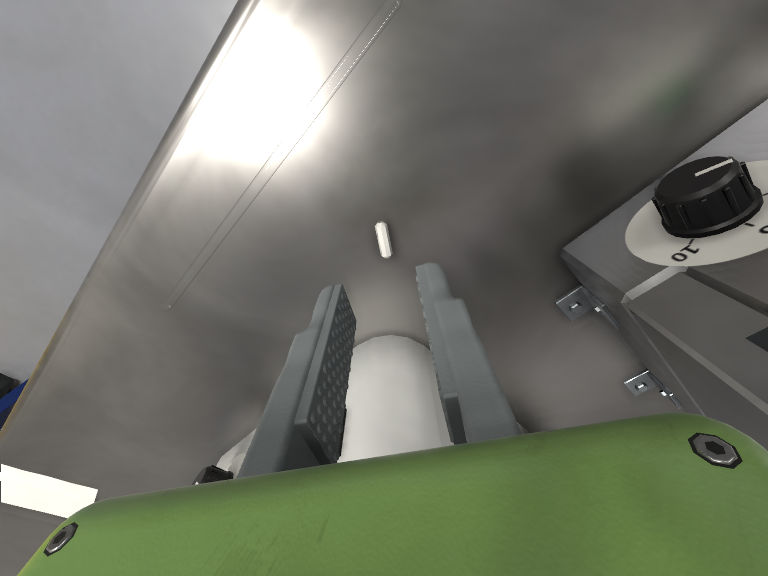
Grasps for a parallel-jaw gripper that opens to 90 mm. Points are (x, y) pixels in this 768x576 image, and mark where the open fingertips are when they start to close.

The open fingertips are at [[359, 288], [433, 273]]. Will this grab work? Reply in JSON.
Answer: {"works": false, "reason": "misses"}

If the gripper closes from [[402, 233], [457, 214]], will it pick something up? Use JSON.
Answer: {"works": false, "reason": "misses"}

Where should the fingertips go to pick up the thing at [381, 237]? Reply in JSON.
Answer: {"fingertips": [[362, 245], [406, 232]]}

